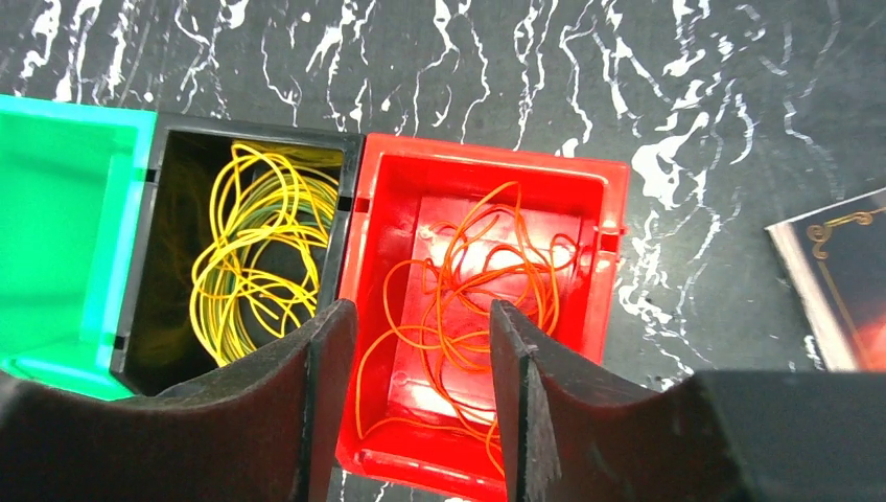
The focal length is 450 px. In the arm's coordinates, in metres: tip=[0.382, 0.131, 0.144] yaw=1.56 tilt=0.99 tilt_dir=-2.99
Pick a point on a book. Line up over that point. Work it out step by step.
Book: pixel (829, 241)
Spot straight below the gripper: (476, 304)
Gap right in the picture ~ 0.182 m
Gap up in the picture ~ 0.032 m
Picture right, in the arm's axes = (cos(yaw), sin(yaw)) = (cos(1.56), sin(1.56)) = (0.011, 1.000)
Picture up, in the arm's axes = (-sin(yaw), cos(yaw)) = (-1.000, 0.011)
Move = gap right * picture right + gap up * picture up = 0.182 * (0.011, 1.000) + 0.032 * (-1.000, 0.011) = (-0.030, 0.182) m
Goal = tip + move = (0.382, 0.131) + (-0.030, 0.182) = (0.352, 0.313) m
Distance to move = sqrt((-0.030)**2 + 0.182**2) = 0.184 m
Lined up already (within 0.02 m)? 0.184 >= 0.02, so no
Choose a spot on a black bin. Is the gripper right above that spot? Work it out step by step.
Black bin: pixel (158, 358)
Spot straight below the gripper: (476, 304)
Gap right in the picture ~ -0.175 m
Gap up in the picture ~ -0.030 m
Picture right, in the arm's axes = (cos(yaw), sin(yaw)) = (cos(1.56), sin(1.56)) = (0.011, 1.000)
Picture up, in the arm's axes = (-sin(yaw), cos(yaw)) = (-1.000, 0.011)
Move = gap right * picture right + gap up * picture up = -0.175 * (0.011, 1.000) + (-0.030) * (-1.000, 0.011) = (0.028, -0.175) m
Goal = tip + move = (0.382, 0.131) + (0.028, -0.175) = (0.410, -0.044) m
Distance to move = sqrt(0.028**2 + (-0.175)**2) = 0.177 m
Lined up (within 0.02 m)? 0.177 >= 0.02, so no
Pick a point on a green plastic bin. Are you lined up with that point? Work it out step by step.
Green plastic bin: pixel (75, 146)
Spot straight below the gripper: (476, 304)
Gap right in the picture ~ -0.266 m
Gap up in the picture ~ 0.106 m
Picture right, in the arm's axes = (cos(yaw), sin(yaw)) = (cos(1.56), sin(1.56)) = (0.011, 1.000)
Picture up, in the arm's axes = (-sin(yaw), cos(yaw)) = (-1.000, 0.011)
Move = gap right * picture right + gap up * picture up = -0.266 * (0.011, 1.000) + 0.106 * (-1.000, 0.011) = (-0.109, -0.265) m
Goal = tip + move = (0.382, 0.131) + (-0.109, -0.265) = (0.273, -0.134) m
Distance to move = sqrt((-0.109)**2 + (-0.265)**2) = 0.287 m
Lined up (within 0.02 m)? 0.287 >= 0.02, so no
